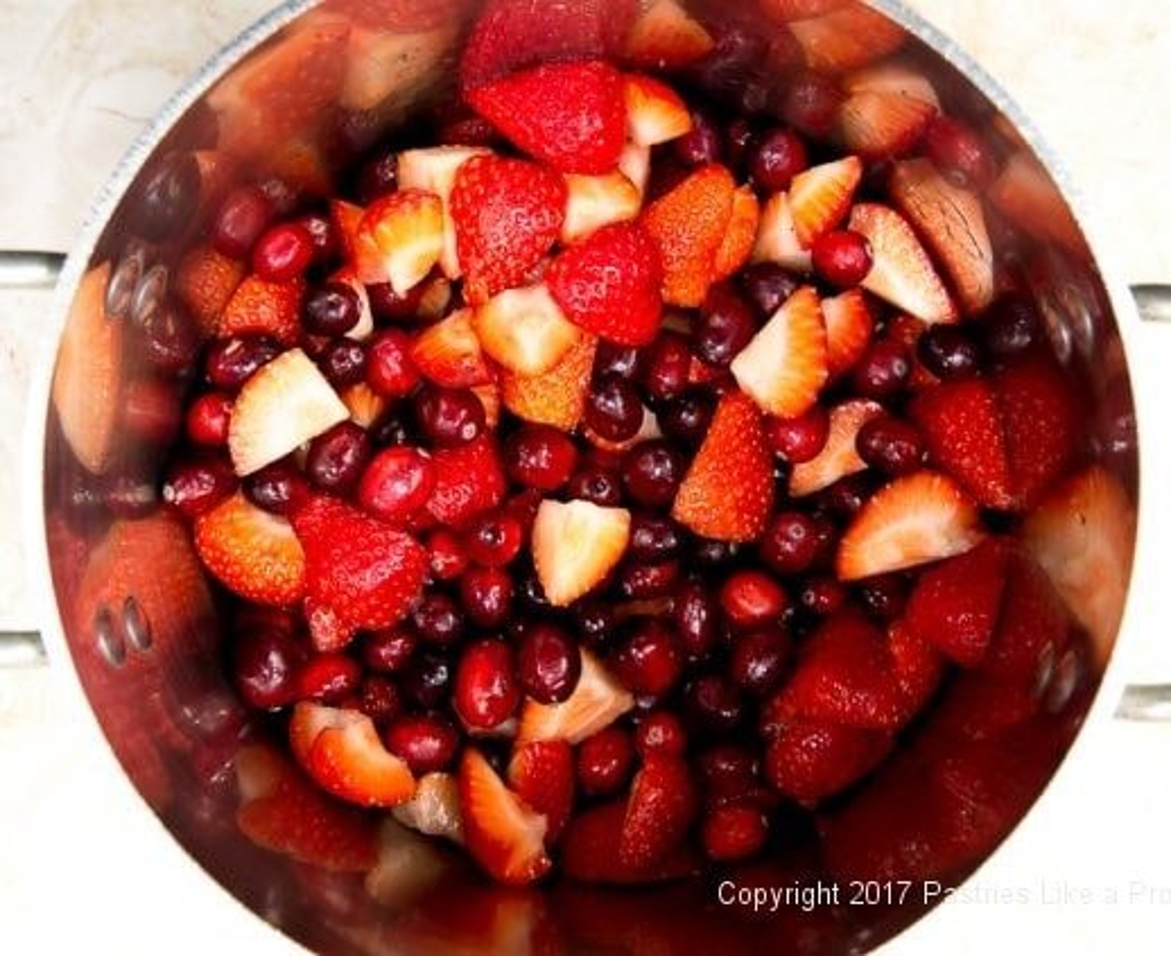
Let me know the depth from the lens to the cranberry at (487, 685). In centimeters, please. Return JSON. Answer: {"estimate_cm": 49.3}
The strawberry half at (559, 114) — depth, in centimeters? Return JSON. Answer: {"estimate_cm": 47.2}
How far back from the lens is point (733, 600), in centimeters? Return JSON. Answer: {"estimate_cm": 50.0}
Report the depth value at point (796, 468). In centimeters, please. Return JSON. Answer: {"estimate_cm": 50.3}
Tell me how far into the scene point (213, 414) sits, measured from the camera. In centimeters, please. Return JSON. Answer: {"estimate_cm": 48.6}
